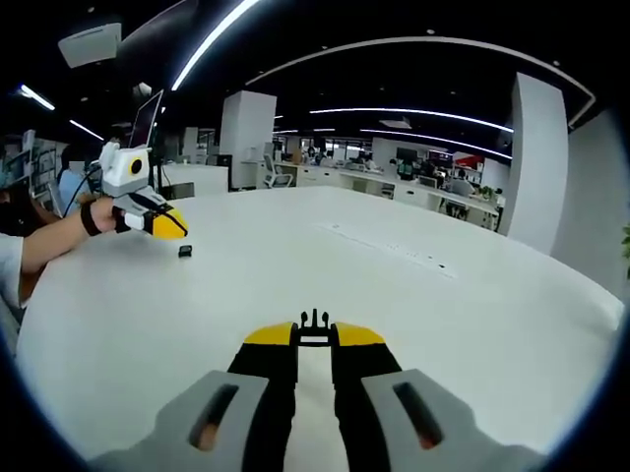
The point at (441, 149) nearer to the lens than the point at (243, 312)?
no
Estimate, in the real 3D scene, the distance from the point at (384, 133) to the point at (254, 151). Measure in feet. No need to be exact. Just the number.
11
Give me the depth of the point at (384, 133). Measure in feet. No need to be exact. Just the number.
15
Which is closer to the camera if you compare the point at (187, 339) and the point at (254, 151)?
point at (187, 339)
